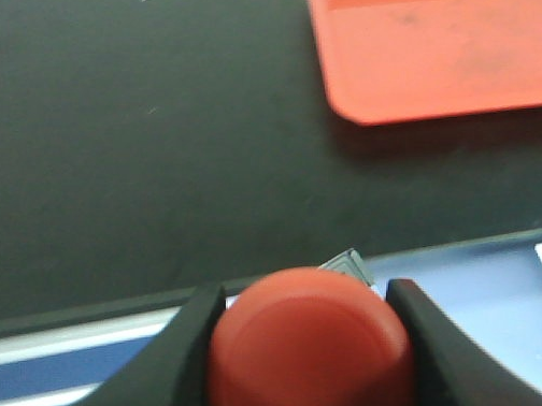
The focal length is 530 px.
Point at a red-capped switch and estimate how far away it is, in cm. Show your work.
Pixel: (310, 375)
Endpoints: (209, 358), (412, 358)
Span in the image = 412 - 209 = 203 px
Real span ≈ 3.7 cm
Distance from the camera = focal length * real span / span in the image = 530 * 3.7 / 203 = 9.7 cm
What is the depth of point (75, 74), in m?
0.552
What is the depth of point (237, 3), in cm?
62.1
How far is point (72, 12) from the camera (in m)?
0.621
